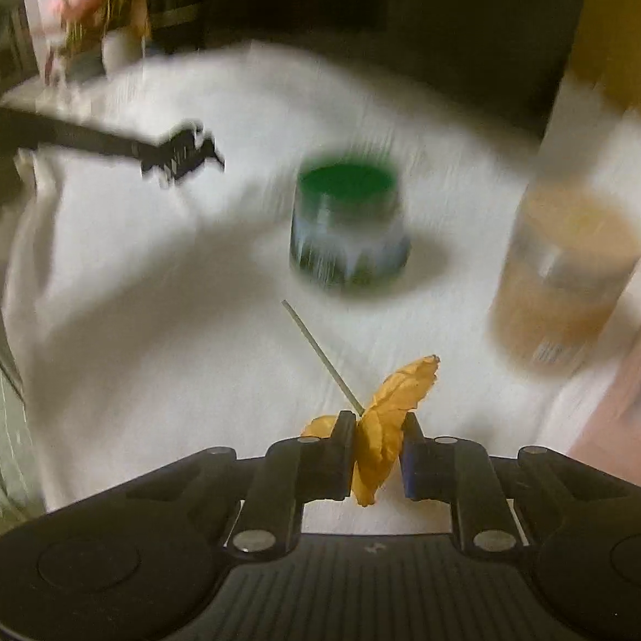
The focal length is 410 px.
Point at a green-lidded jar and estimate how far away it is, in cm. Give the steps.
Pixel: (350, 237)
Opposite edges: (292, 222), (404, 222)
Size in the image = 404 - 292 = 112 px
True size: about 7.2 cm
Depth = focal length * true size / size in the image = 410 * 7.2 / 112 = 26.4 cm
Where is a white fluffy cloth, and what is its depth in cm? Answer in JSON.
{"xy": [155, 344], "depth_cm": 25.4}
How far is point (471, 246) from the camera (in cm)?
32.5
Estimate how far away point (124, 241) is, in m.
0.324
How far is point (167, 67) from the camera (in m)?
0.516
